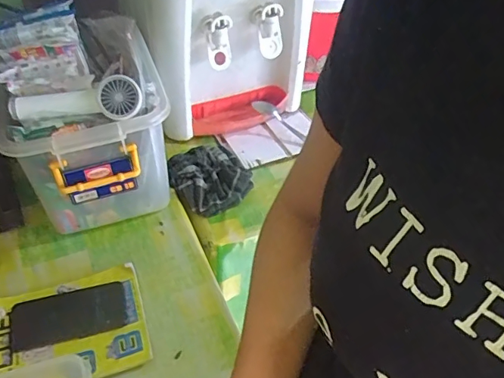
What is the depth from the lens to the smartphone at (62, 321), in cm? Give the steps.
Opposite edges: (8, 330), (127, 303)
True size across the line of sight ≈ 16.7 cm
Size in the image = sqrt((127 - 8)^2 + (330 - 303)^2) = 122 px
Focal length ≈ 490 px
Distance = focal length * true size / size in the image = 490 * 16.7 / 122 = 67.1 cm
